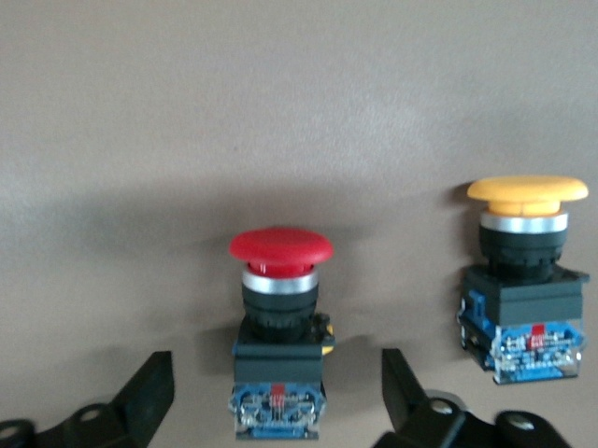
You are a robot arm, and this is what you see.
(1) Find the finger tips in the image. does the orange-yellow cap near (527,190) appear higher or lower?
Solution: higher
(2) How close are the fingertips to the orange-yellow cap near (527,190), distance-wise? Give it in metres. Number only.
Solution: 0.121
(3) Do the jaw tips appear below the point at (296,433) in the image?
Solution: no
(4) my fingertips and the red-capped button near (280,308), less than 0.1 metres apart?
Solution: yes
